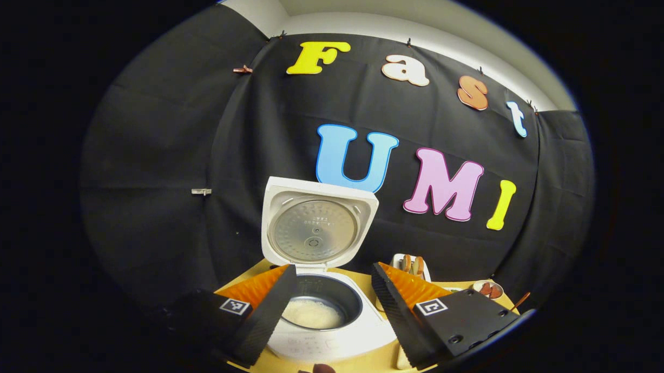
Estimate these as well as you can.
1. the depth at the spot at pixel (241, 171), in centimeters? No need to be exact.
71
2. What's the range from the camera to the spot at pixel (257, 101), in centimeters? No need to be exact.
67
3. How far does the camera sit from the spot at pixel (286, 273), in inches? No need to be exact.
5
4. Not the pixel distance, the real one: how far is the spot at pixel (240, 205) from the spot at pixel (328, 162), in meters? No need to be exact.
0.47
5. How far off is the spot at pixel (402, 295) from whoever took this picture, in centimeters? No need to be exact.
8
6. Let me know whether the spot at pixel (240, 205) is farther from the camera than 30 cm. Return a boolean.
true
